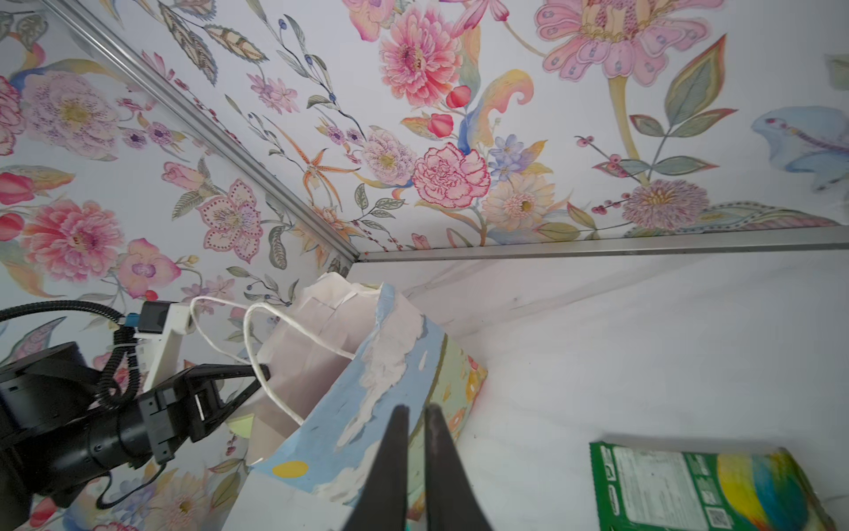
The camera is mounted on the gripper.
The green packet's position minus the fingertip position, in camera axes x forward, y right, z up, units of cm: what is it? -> [16.8, 24.2, -14.8]
